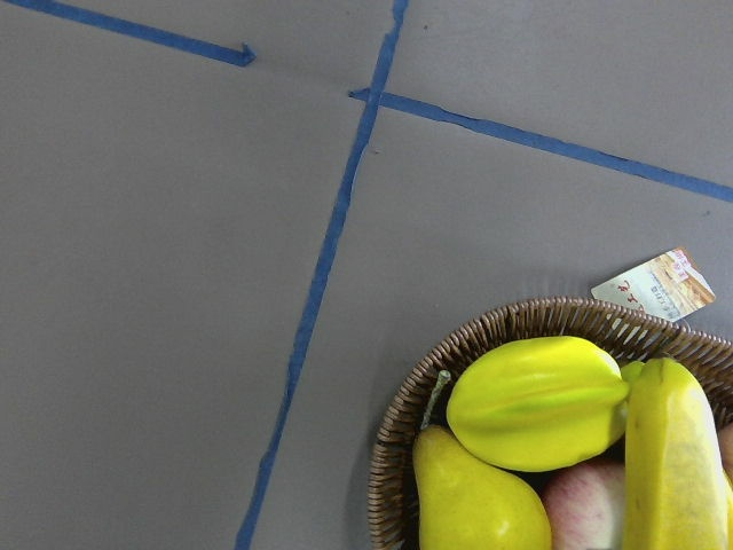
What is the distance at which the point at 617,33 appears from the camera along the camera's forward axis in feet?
1.223

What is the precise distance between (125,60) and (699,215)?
1.349ft

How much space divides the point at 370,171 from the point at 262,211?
0.257 feet

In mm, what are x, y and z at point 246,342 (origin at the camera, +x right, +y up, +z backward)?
(-81, -46, -354)

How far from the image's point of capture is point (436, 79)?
36.7cm

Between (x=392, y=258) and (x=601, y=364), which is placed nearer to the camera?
(x=601, y=364)

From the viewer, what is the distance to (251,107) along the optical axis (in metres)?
0.363

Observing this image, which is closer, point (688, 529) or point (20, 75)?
point (688, 529)

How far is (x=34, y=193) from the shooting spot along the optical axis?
0.356 m

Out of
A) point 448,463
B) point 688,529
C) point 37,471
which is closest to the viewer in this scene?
point 688,529

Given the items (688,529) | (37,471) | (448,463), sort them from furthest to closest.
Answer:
(37,471) > (448,463) > (688,529)

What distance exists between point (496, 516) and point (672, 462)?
89 mm

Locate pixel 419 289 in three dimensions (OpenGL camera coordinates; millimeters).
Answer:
(36, -11, -359)

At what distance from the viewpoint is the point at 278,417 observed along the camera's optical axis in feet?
1.155

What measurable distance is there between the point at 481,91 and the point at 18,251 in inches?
13.11

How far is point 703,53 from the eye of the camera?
1.226ft

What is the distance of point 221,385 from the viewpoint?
35.3 centimetres

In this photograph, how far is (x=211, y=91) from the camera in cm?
36.3

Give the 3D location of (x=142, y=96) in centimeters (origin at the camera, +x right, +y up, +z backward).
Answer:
(-15.3, 12.1, -36.1)

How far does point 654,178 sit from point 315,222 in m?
0.238

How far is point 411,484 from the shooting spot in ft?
1.064

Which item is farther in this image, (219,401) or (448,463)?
(219,401)

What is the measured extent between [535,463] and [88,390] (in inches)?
11.21
